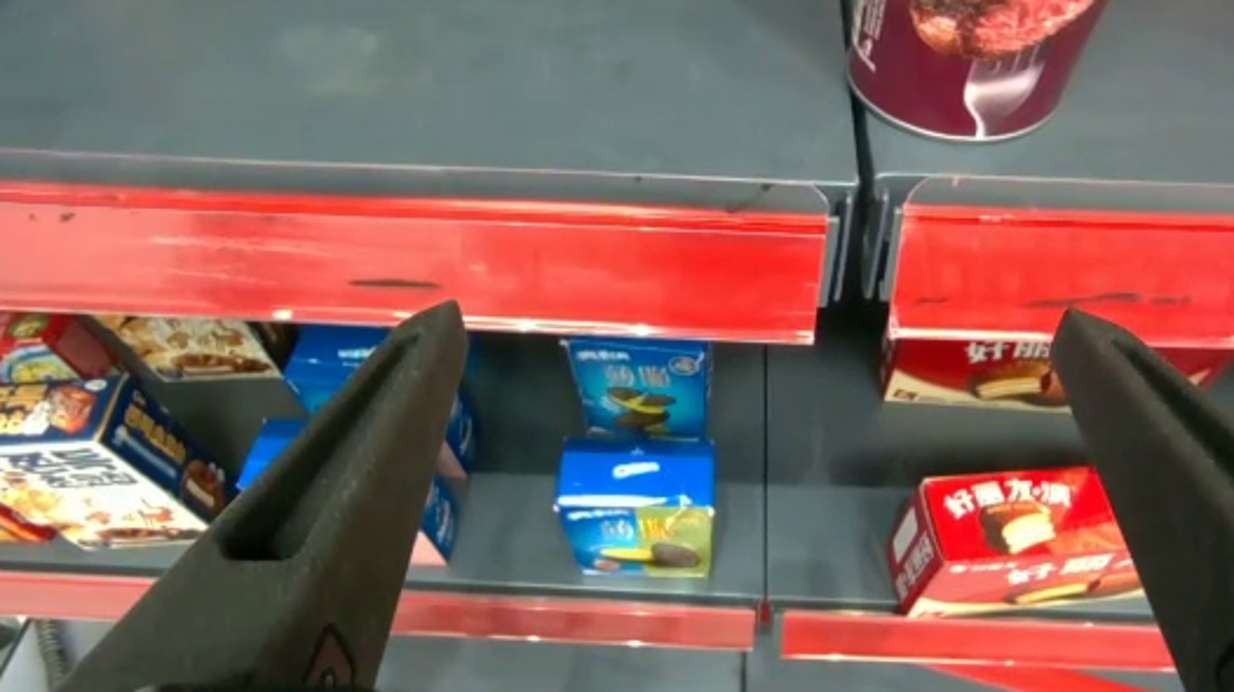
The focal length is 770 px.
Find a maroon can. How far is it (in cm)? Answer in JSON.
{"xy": [981, 3], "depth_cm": 18.3}
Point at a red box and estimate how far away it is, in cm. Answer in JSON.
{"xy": [1007, 543], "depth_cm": 44.6}
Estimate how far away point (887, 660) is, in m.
0.54
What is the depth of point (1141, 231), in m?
0.20
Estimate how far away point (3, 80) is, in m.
0.24
